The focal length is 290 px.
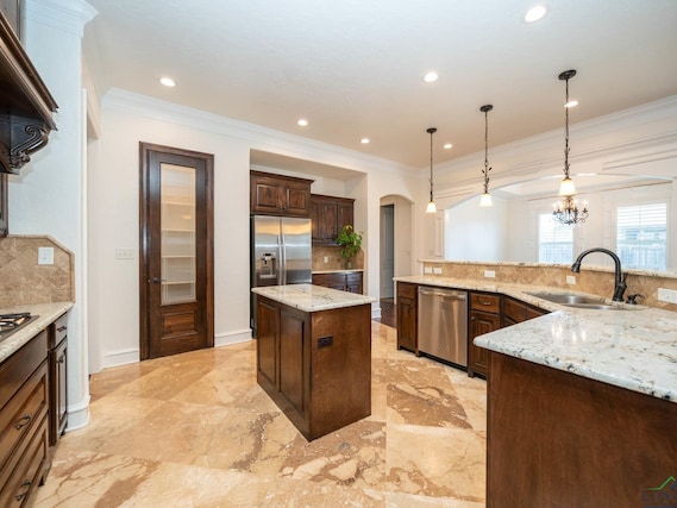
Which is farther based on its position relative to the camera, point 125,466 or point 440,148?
point 440,148

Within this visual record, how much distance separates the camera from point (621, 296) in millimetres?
1915

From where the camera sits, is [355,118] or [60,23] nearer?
[60,23]

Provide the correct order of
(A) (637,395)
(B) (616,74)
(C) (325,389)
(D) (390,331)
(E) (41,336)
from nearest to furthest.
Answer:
(A) (637,395) < (E) (41,336) < (C) (325,389) < (B) (616,74) < (D) (390,331)

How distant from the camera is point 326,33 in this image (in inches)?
88.2

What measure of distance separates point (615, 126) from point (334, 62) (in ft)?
12.1

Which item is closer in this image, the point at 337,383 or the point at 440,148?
the point at 337,383

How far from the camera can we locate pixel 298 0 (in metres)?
1.95

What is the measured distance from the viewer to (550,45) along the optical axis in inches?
92.1

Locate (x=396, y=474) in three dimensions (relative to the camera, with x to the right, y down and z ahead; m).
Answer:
(0.33, 1.24, 1.61)

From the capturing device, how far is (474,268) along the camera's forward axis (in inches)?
133

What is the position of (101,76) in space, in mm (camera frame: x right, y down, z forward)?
(-2247, -1688, 2753)

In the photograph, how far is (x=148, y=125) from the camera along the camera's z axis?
10.7 feet

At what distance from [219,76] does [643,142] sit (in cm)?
487

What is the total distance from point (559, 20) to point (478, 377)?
119 inches

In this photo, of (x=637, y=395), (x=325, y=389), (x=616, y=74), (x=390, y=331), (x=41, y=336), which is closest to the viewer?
(x=637, y=395)

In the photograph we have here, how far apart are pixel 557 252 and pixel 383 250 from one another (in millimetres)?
4139

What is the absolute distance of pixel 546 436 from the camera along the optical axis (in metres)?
0.95

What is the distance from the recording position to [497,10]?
2.00 meters

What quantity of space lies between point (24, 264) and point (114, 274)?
1289mm

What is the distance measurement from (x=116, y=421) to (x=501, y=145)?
19.1 feet

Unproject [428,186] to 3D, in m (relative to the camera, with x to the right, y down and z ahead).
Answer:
(1.88, -1.41, 5.90)

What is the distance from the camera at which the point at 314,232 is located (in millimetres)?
5288
